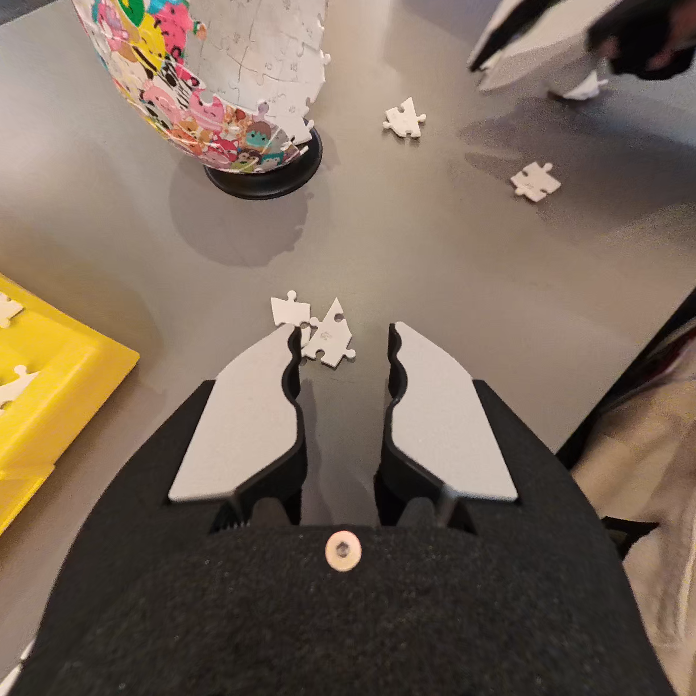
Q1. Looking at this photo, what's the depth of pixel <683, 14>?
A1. approximately 152 millimeters

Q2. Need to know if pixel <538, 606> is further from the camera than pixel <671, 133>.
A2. no

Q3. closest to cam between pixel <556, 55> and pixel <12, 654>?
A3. pixel <12, 654>

